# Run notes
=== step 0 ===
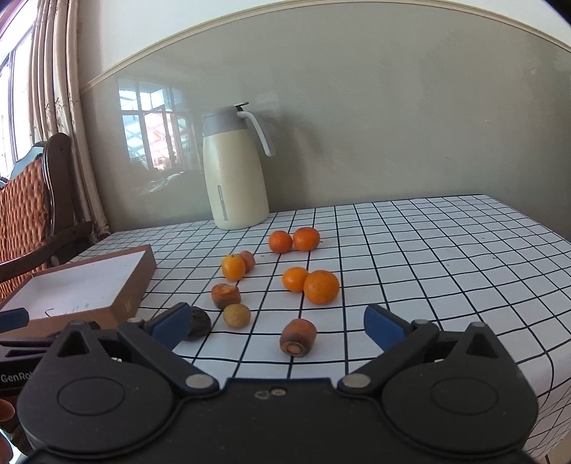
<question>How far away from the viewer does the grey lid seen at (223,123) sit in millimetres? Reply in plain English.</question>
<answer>520 millimeters or so.</answer>
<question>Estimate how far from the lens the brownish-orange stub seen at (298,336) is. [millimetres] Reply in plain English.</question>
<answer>I'd estimate 215 millimeters.</answer>
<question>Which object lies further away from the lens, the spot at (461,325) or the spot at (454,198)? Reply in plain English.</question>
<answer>The spot at (454,198) is further away.</answer>
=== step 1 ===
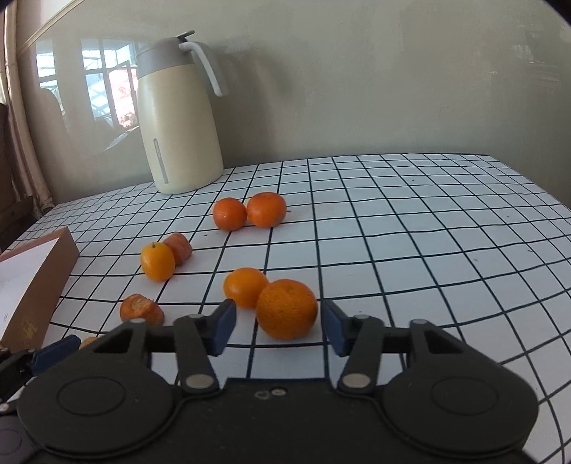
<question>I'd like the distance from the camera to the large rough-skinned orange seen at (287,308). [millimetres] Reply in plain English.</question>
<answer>156 millimeters.</answer>
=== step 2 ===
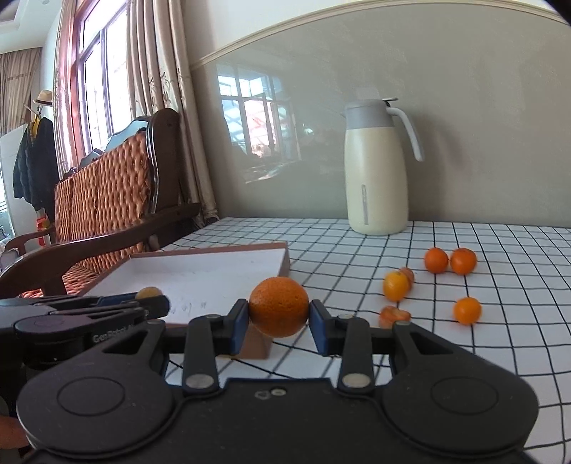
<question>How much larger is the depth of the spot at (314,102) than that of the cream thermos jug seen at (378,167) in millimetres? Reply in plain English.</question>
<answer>148 millimeters.</answer>
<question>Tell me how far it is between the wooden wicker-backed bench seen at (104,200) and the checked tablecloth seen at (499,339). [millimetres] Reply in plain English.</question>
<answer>roughly 1256 millimeters</answer>
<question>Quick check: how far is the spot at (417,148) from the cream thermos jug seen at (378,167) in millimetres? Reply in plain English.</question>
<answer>Close to 88 millimeters.</answer>
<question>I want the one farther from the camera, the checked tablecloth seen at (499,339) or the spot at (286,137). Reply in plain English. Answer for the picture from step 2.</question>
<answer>Looks like the spot at (286,137).</answer>
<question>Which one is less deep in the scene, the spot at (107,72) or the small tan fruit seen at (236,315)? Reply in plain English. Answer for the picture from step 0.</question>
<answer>the small tan fruit seen at (236,315)</answer>
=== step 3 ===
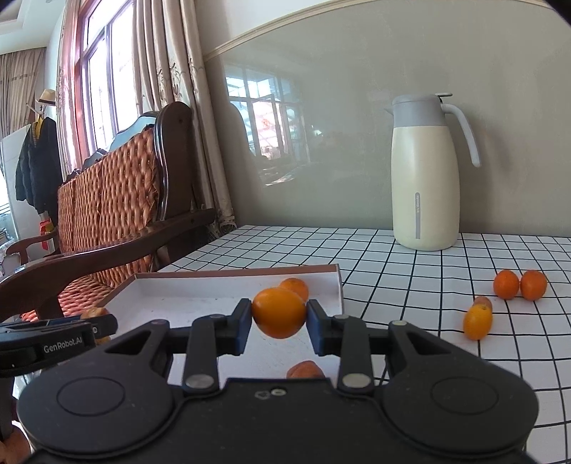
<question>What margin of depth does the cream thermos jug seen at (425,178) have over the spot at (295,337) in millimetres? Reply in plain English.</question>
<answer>102 millimeters behind.</answer>
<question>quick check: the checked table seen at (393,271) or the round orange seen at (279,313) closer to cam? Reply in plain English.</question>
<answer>The round orange is closer.</answer>
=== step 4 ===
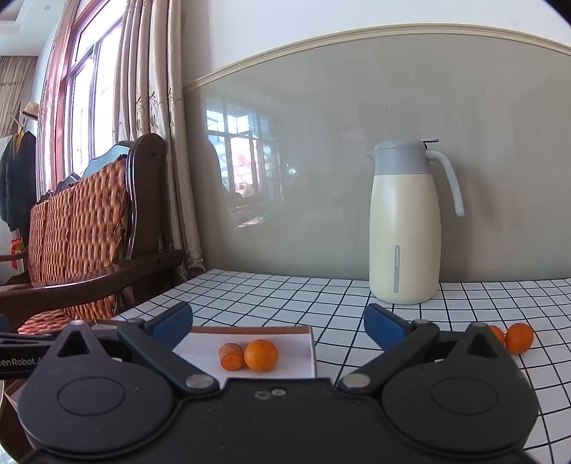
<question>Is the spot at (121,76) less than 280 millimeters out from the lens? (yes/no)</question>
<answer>No</answer>
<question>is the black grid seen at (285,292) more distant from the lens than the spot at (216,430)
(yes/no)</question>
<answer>Yes</answer>
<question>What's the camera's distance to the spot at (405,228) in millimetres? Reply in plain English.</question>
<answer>390 millimeters from the camera.</answer>
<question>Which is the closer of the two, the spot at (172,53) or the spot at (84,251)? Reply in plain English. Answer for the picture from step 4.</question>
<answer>That's the spot at (172,53).</answer>
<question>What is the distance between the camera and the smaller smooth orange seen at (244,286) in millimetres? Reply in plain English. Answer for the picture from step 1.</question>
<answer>187 millimeters.</answer>
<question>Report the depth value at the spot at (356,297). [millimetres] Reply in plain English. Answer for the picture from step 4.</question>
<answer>474 millimeters or so.</answer>
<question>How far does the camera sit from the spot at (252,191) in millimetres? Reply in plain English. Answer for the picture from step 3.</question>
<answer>Around 773 millimeters.</answer>
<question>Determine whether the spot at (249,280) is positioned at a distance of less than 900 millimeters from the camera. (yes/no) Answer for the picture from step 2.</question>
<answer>Yes</answer>
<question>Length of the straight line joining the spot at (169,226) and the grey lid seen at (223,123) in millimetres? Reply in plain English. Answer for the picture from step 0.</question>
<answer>approx 354 millimeters</answer>
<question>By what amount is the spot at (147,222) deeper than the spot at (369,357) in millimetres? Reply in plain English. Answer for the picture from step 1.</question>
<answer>It's 293 millimeters farther away.</answer>
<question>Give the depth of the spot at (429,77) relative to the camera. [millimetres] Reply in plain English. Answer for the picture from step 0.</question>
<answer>507 millimeters.</answer>
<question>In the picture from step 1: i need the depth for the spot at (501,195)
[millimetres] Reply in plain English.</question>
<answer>Looks like 291 millimeters.</answer>
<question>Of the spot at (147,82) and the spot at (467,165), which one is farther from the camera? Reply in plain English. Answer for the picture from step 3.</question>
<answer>It would be the spot at (147,82).</answer>
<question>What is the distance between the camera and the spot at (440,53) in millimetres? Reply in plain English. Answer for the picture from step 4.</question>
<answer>390 millimeters or so.</answer>
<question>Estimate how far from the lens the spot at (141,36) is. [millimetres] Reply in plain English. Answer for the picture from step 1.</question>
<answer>Around 388 millimeters.</answer>
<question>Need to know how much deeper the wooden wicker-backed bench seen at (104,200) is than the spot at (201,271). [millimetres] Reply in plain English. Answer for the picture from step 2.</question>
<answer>The wooden wicker-backed bench seen at (104,200) sits 464 millimeters further back.</answer>
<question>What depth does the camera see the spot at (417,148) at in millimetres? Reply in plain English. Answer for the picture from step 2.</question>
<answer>Roughly 436 millimeters.</answer>
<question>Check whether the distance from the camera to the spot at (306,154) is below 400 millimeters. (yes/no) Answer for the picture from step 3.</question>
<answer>No</answer>
